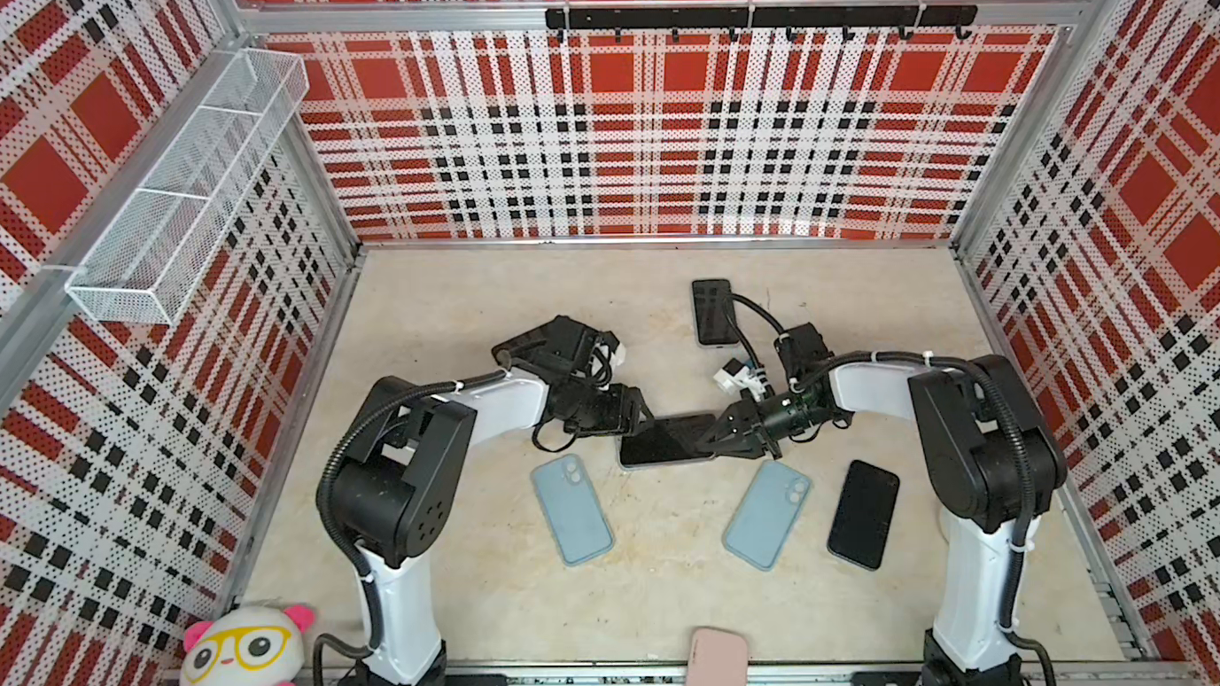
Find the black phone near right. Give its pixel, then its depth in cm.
(863, 515), 89.8 cm
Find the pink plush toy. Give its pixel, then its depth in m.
(239, 666), 0.719 m
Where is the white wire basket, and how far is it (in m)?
(145, 268), 0.694 m
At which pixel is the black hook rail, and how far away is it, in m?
(672, 19), 0.883 m
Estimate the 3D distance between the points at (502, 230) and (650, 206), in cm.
29.3
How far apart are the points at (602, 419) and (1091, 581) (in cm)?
68.2
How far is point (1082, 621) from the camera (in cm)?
81.3
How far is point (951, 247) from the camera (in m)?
1.25
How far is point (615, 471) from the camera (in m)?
0.94
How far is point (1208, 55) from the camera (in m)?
0.75
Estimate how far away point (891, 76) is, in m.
1.01
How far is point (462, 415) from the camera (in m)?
0.54
